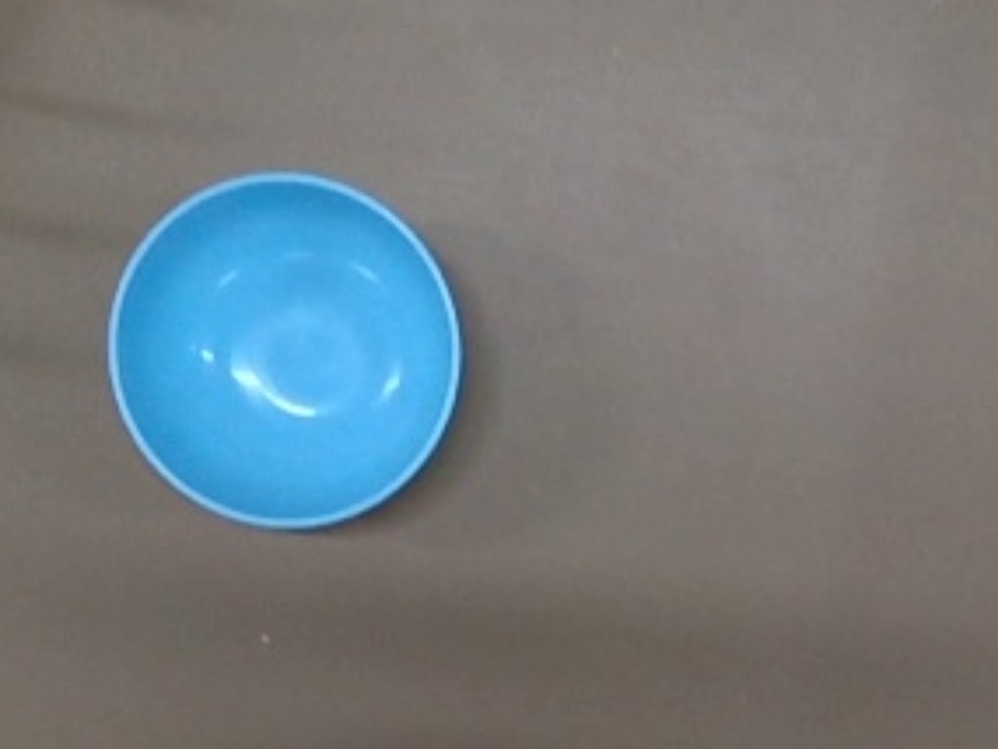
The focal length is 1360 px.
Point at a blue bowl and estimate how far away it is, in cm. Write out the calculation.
Pixel: (288, 341)
Endpoints: (110, 351), (460, 351)
Size in pixels = 460 - 110 = 350 px
Actual size: about 13.6 cm
Distance = focal length * actual size / size in pixels = 1360 * 13.6 / 350 = 52.8 cm
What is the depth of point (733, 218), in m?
0.563
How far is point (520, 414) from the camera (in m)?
0.572
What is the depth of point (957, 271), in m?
0.565
